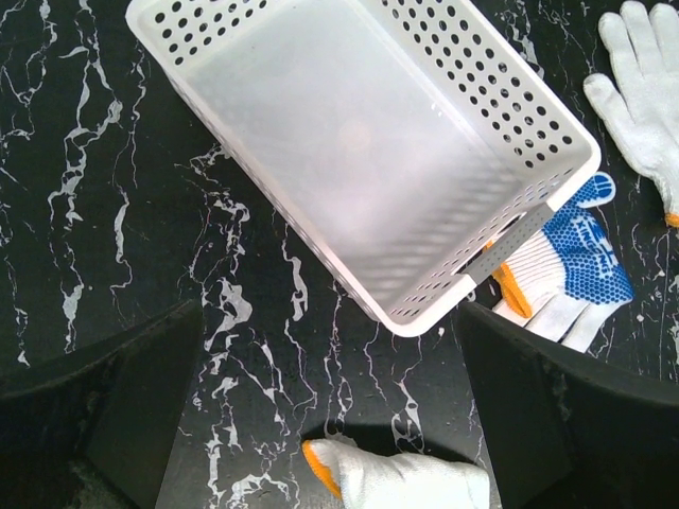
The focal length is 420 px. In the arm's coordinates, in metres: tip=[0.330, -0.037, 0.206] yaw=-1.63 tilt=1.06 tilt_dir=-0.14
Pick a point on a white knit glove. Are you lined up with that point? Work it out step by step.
White knit glove: pixel (368, 481)
Going straight down, the gripper lands at: (297, 324)
Error right in the image ~ 0.050 m
Error up in the image ~ -0.110 m
Image right, in the arm's axes = (cos(yaw), sin(yaw)) = (cos(-1.63), sin(-1.63)) = (-0.059, -0.998)
Image up, in the arm's axes = (-sin(yaw), cos(yaw)) = (0.998, -0.059)
Move = error right * image right + error up * image up = 0.050 * (-0.059, -0.998) + (-0.110) * (0.998, -0.059) = (-0.113, -0.043) m
New position = tip + move = (0.330, -0.037) + (-0.113, -0.043) = (0.217, -0.080) m
Length of the move = sqrt((-0.113)**2 + (-0.043)**2) = 0.121 m
Lined up (within 0.02 m)? 0.121 >= 0.02, so no
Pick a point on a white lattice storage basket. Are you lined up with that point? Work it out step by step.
White lattice storage basket: pixel (393, 126)
Going straight down, the gripper lands at: (297, 324)
Error right in the image ~ 0.080 m
Error up in the image ~ 0.175 m
Image right, in the arm's axes = (cos(yaw), sin(yaw)) = (cos(-1.63), sin(-1.63)) = (-0.059, -0.998)
Image up, in the arm's axes = (-sin(yaw), cos(yaw)) = (0.998, -0.059)
Move = error right * image right + error up * image up = 0.080 * (-0.059, -0.998) + 0.175 * (0.998, -0.059) = (0.170, -0.090) m
New position = tip + move = (0.330, -0.037) + (0.170, -0.090) = (0.500, -0.127) m
Length of the move = sqrt(0.170**2 + (-0.090)**2) = 0.192 m
Lined up (within 0.02 m)? 0.192 >= 0.02, so no
